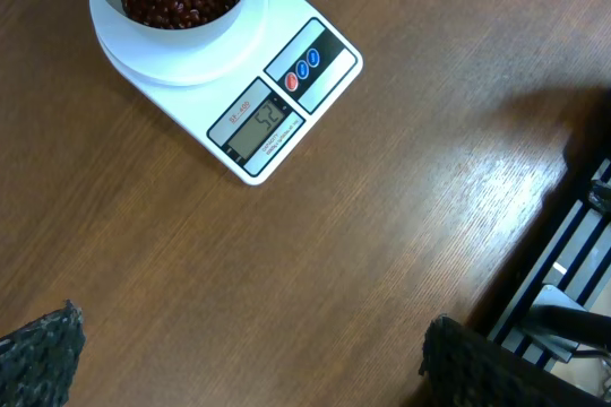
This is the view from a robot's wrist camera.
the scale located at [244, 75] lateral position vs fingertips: 1.2 cm to the left.
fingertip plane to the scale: 25.3 cm.
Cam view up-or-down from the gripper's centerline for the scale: Up.
